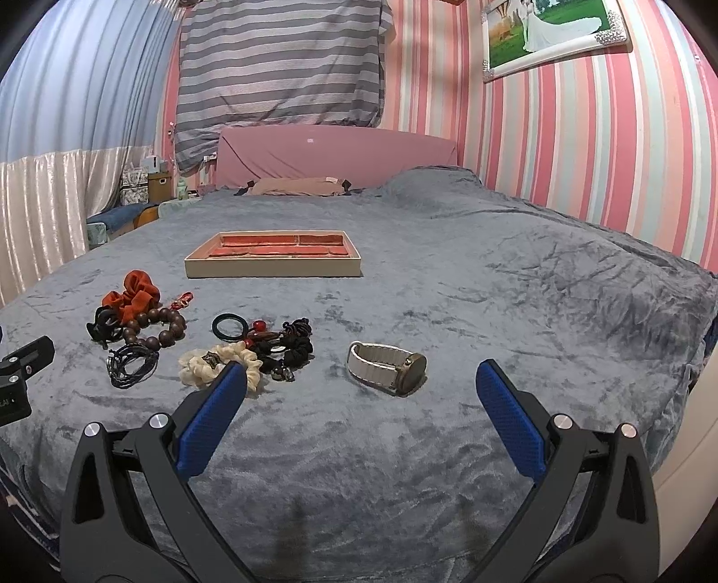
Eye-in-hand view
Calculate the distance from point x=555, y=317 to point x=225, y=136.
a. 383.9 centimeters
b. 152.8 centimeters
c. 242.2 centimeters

c

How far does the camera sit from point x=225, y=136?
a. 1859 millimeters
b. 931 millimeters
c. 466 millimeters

a

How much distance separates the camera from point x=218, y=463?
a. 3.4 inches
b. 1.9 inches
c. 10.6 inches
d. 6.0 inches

d

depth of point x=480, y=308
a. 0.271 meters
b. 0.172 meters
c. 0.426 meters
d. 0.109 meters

c

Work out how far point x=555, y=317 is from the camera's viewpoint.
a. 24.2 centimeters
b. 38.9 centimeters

b

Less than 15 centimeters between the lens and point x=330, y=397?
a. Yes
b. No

b

